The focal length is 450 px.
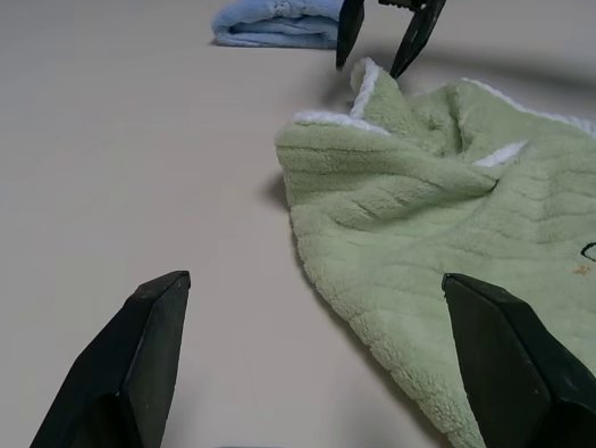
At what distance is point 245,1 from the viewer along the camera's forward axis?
0.497 m

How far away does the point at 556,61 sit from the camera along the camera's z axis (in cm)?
44.1

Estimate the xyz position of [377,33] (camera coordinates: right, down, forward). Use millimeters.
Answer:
(89, -214, 521)

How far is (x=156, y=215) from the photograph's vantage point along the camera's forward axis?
26.9 centimetres

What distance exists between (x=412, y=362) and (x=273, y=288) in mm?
76

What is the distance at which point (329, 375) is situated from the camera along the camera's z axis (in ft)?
0.611

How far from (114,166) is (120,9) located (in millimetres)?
426

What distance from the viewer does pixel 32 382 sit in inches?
7.20

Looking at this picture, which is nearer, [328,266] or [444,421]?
[444,421]

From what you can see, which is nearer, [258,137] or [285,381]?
[285,381]

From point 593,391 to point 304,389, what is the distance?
0.123 metres

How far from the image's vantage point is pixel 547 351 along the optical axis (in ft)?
0.271

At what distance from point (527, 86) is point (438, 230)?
0.752 feet

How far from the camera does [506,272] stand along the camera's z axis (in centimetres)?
22.5

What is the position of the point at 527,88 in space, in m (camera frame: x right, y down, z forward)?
(0.196, -0.116, 0.399)

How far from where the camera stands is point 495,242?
0.232 metres

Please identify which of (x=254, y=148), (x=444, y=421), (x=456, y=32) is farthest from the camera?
(x=456, y=32)

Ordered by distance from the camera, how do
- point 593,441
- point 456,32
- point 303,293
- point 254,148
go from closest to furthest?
point 593,441 < point 303,293 < point 254,148 < point 456,32

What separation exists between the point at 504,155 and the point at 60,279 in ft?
0.846

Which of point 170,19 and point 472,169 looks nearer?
point 472,169

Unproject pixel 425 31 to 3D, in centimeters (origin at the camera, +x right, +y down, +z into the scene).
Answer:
(9.2, -13.9, 33.7)

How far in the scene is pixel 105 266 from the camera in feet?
0.774

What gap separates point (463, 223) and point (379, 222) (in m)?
0.044
